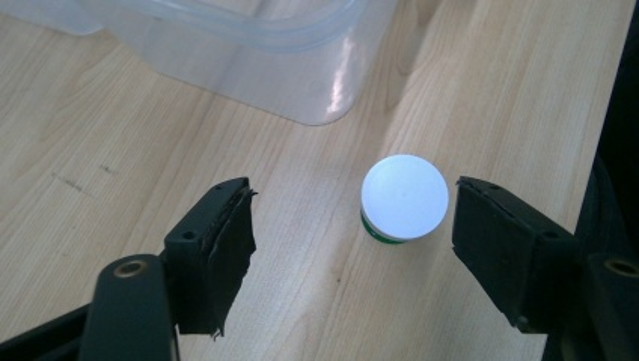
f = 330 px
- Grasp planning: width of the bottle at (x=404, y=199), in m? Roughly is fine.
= 0.04
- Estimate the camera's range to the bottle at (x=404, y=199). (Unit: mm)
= 152
